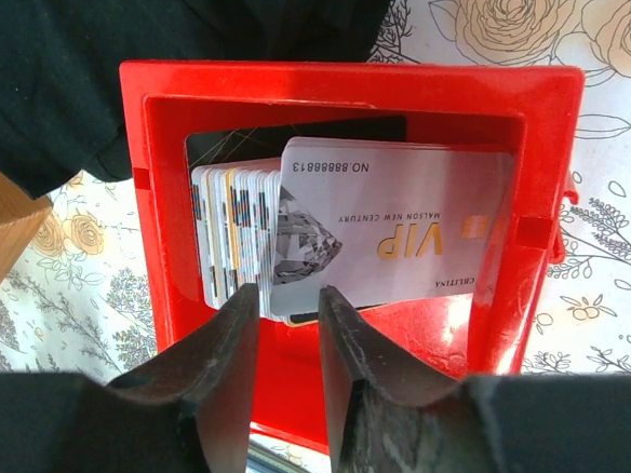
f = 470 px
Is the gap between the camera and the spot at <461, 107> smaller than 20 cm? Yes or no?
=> Yes
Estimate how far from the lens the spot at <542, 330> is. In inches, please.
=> About 7.7 in from the camera.
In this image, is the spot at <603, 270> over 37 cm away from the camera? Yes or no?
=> No
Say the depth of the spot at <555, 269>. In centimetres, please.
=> Somewhere near 18.5 cm.
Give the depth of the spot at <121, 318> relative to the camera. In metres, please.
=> About 0.294 m.
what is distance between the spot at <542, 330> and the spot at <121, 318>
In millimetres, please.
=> About 240 mm apart.
